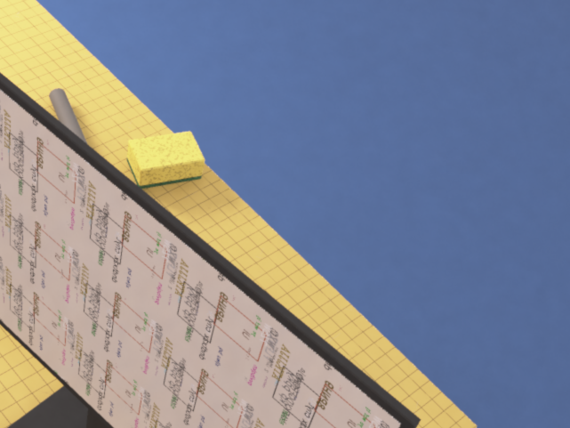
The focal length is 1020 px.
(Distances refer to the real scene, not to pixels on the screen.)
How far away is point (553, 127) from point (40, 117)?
2083 mm

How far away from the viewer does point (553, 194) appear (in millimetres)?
2522

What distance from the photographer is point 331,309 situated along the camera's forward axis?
4.482 ft

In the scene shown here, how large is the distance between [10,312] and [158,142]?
1.499 feet

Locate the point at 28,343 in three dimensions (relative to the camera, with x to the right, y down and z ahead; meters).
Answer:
(-0.272, 0.137, 1.071)

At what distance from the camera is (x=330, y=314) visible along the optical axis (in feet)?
4.46

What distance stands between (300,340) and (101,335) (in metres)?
0.28

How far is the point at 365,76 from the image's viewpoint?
8.815ft

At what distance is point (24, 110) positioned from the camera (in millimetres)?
838

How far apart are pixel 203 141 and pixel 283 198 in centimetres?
24.3

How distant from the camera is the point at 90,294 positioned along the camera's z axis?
0.92 meters

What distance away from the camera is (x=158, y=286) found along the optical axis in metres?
0.83

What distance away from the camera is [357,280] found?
2208 millimetres

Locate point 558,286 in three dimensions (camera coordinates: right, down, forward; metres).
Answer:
(0.619, 0.165, 2.315)

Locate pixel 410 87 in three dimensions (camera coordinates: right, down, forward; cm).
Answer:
(32.9, -33.2, 269.3)

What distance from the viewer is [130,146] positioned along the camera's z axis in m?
1.45
